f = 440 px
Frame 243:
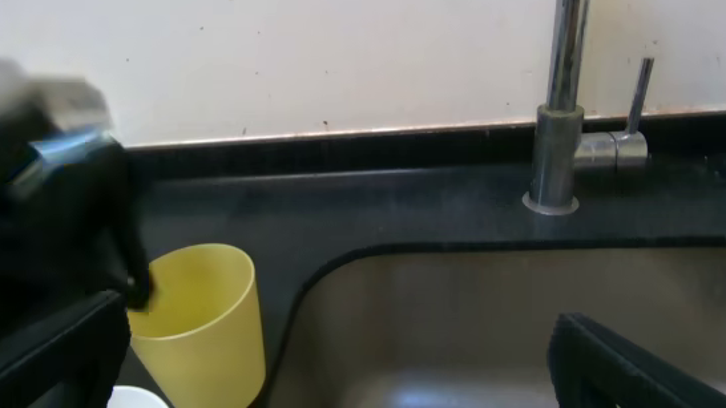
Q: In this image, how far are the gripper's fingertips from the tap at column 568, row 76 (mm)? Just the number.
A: 332
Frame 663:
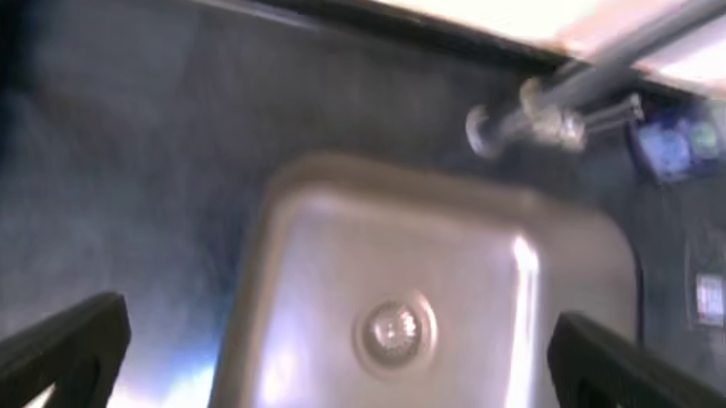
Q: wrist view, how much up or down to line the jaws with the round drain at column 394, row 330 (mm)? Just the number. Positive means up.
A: -256
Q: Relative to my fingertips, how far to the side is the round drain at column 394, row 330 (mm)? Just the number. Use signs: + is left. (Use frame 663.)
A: -49
